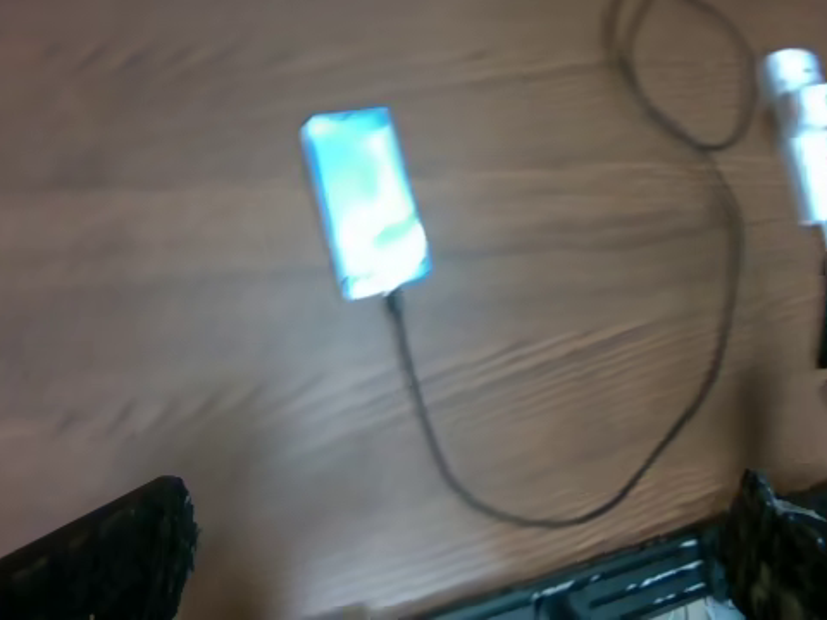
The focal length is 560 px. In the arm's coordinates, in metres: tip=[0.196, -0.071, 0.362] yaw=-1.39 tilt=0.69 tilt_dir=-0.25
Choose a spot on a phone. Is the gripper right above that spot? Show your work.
Phone: pixel (376, 240)
Going straight down, the gripper lands at: (309, 424)
Error right in the picture: about 0.045 m
Error up in the picture: about 0.154 m
Picture right, in the arm's axes = (cos(yaw), sin(yaw)) = (cos(-1.39), sin(-1.39)) = (0.180, -0.984)
Picture up, in the arm's axes = (-sin(yaw), cos(yaw)) = (0.984, 0.180)
Move = error right * picture right + error up * picture up = 0.045 * (0.180, -0.984) + 0.154 * (0.984, 0.180) = (0.160, -0.017) m
Target = tip + move = (0.196, -0.071) + (0.160, -0.017) = (0.356, -0.088) m
Distance to move = sqrt(0.160^2 + (-0.017)^2) = 0.161 m
Lined up (within 0.02 m)? 0.161 >= 0.02, so no
